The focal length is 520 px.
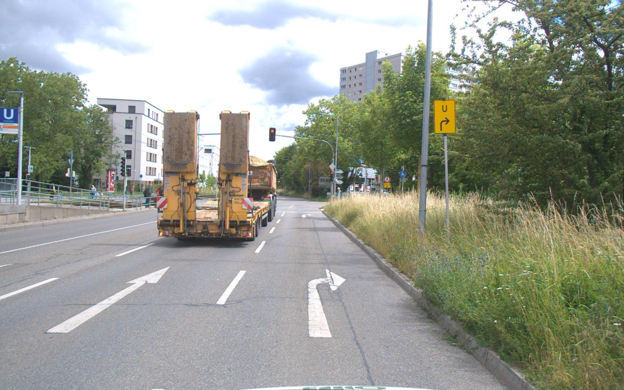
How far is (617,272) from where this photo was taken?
16.0 feet

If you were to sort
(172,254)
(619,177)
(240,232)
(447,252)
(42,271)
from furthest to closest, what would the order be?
(240,232), (172,254), (619,177), (42,271), (447,252)

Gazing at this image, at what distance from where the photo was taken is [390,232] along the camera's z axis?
1246 centimetres

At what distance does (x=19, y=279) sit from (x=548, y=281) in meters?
8.23

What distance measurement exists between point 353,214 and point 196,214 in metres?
7.67

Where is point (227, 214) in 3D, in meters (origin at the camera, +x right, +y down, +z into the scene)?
(-2.35, 0.56, 13.77)

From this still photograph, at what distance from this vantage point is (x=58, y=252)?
12533 mm

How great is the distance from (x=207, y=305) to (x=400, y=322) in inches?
102

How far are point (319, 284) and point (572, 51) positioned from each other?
20.4ft

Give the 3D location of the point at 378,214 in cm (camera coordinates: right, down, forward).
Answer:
(180, 62, 1541)

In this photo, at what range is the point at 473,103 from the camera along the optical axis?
1235cm

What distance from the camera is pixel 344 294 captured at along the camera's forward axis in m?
8.24

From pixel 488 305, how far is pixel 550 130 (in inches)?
296

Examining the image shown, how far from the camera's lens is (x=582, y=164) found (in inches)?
456

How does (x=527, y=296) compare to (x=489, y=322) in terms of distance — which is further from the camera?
(x=489, y=322)

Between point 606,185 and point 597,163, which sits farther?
point 597,163

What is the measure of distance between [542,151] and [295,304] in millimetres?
6124

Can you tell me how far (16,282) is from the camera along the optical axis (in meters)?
8.52

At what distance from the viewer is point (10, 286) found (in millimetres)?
8181

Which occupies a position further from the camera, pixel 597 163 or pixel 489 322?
pixel 597 163

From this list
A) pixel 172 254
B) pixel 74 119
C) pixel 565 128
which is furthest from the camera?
pixel 74 119

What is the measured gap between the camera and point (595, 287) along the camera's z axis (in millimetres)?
4452

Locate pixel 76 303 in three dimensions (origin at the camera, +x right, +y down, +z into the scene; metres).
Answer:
(-3.29, 1.46, 7.19)
